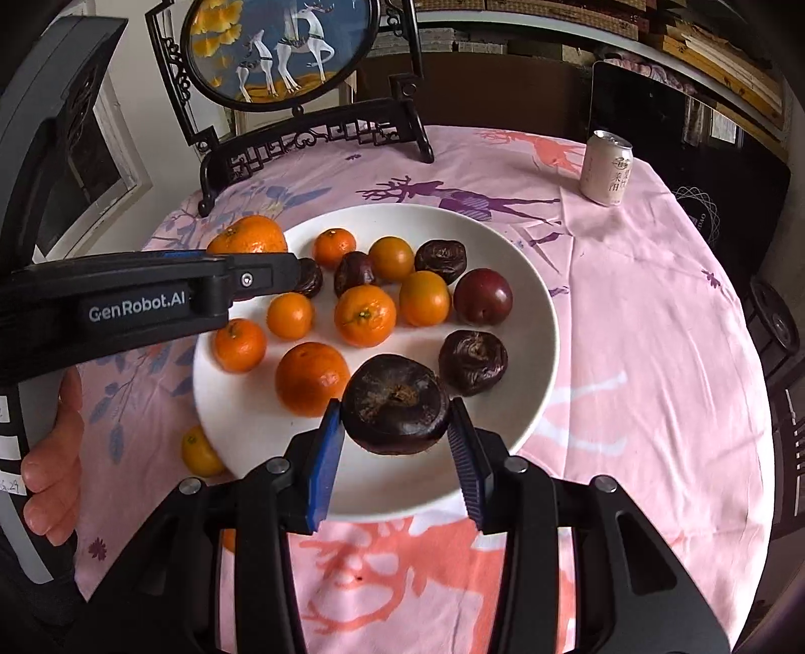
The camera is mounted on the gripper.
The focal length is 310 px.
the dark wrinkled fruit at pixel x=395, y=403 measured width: 1.6 inches
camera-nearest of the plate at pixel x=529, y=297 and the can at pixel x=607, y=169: the plate
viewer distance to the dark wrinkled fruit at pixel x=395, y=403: 4.3 inches
